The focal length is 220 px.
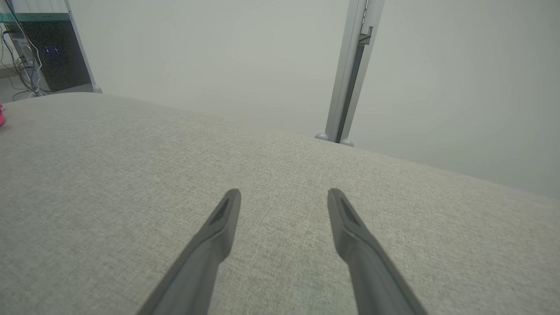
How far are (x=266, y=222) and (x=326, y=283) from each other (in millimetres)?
53

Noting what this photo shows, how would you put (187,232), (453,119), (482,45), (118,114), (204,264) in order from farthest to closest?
(453,119) → (482,45) → (118,114) → (187,232) → (204,264)

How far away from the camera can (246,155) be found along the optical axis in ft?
0.728

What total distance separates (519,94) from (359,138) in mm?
319

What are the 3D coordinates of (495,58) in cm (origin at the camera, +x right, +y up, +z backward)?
(41.1, 22.2, -39.1)

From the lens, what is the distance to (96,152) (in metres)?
0.203

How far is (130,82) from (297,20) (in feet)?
2.186

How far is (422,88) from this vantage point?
0.466m

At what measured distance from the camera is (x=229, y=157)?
215 millimetres

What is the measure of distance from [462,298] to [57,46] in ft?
7.112

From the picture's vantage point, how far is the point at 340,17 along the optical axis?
46.3 centimetres

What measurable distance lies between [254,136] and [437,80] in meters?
0.431

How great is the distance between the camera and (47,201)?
0.480ft

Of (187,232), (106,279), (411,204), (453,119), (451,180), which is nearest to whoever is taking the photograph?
(106,279)

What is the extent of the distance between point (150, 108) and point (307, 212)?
1.084 feet

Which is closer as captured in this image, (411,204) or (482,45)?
(411,204)

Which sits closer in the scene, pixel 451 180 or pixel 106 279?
pixel 106 279

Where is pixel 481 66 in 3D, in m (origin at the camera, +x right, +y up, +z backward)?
(0.395, 0.212, -0.406)

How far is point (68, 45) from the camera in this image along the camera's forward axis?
54.57 inches

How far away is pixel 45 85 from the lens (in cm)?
133.6

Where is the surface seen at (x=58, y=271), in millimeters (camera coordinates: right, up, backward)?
(-114, -50, -107)

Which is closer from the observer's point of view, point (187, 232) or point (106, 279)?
point (106, 279)

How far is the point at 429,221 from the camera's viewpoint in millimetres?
163
